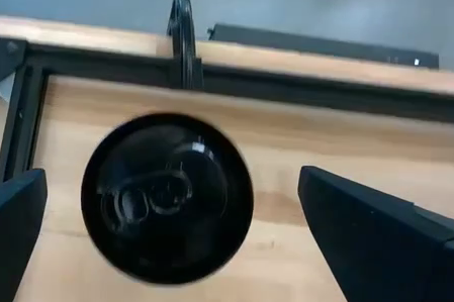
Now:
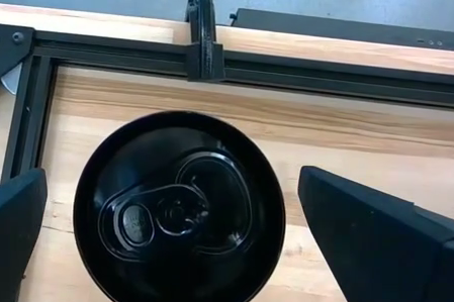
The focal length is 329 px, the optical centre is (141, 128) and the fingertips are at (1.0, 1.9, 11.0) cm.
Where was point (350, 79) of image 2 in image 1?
[316, 90]
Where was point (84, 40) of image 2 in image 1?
[74, 52]
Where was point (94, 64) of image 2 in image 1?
[83, 74]
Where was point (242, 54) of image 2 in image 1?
[219, 67]
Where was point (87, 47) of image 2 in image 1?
[77, 59]
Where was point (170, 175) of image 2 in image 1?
[161, 165]
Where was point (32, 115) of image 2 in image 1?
[25, 121]
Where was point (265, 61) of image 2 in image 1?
[241, 73]
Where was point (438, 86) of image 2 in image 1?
[394, 97]
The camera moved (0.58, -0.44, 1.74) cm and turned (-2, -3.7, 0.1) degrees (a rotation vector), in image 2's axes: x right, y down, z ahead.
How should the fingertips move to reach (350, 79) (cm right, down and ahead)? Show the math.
Match in image 1: (316, 90)
Lens distortion: small
With the camera's turn undone = (316, 90) rotated by (2, 3.7, -0.1) degrees = (345, 76)
Parallax in x = 345 - 350 = -5 px, too small to triangulate
Depth by eye ≈ 22.5 cm
Right of the camera ≈ 14.5 cm
Down from the camera ≈ -3.4 cm
Offset = (right, down, depth) - fingertips = (14.5, -3.4, 22.5) - (1.0, 1.9, 11.0) = (13.5, -5.3, 11.5) cm
Between the fingers? no
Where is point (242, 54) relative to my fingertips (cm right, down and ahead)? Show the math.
Match in image 1: (219, 67)
Lens distortion: small
With the camera's turn undone = (219, 67) rotated by (2, 3.7, -0.1) degrees = (242, 54)
Parallax in x = 242 - 242 = 0 px, too small to triangulate
Depth by eye ≈ 22.4 cm
Right of the camera = (x - centre x) × depth / focal length = (242 - 141) × 22.4 / 329 = 6.9 cm
Down from the camera = (y - centre y) × depth / focal length = (54 - 128) × 22.4 / 329 = -5.0 cm
Offset = (right, down, depth) - fingertips = (6.9, -5.0, 22.4) - (1.0, 1.9, 11.0) = (5.9, -6.9, 11.4) cm
Between the fingers? no
